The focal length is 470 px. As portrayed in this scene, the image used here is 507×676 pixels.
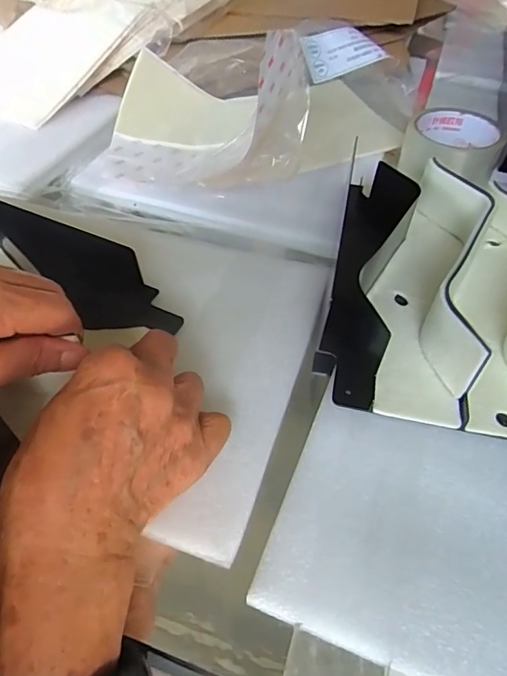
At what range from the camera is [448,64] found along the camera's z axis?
2.278ft

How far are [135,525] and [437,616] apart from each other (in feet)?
0.478

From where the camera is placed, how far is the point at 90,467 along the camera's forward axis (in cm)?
19.5

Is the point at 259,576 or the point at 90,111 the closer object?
the point at 259,576

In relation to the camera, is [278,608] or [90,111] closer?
[278,608]

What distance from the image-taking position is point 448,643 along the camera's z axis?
0.692ft

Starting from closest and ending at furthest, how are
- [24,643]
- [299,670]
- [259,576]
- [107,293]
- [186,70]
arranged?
[24,643] < [299,670] < [259,576] < [107,293] < [186,70]

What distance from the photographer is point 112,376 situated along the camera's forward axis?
211 mm

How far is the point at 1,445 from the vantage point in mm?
375

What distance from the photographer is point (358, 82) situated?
0.593 meters

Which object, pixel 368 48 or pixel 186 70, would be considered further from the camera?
pixel 186 70

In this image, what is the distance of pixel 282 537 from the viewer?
24.0 centimetres

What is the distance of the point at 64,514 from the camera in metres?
0.188

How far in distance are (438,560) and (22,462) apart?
20.0 cm

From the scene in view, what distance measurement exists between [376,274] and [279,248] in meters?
0.097

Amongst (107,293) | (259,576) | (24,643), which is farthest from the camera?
(107,293)

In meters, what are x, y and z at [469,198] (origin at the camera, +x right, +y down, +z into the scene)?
(0.175, -0.113, 0.380)

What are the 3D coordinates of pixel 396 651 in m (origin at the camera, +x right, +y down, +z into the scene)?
(0.064, 0.139, 0.209)

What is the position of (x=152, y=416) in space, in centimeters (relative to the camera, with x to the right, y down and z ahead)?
(-4.7, 3.7, 21.8)

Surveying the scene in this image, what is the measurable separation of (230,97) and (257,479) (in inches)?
18.28

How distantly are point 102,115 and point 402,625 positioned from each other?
1.913 ft

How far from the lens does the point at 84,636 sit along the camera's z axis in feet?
0.594

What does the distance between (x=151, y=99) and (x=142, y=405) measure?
1.454 ft
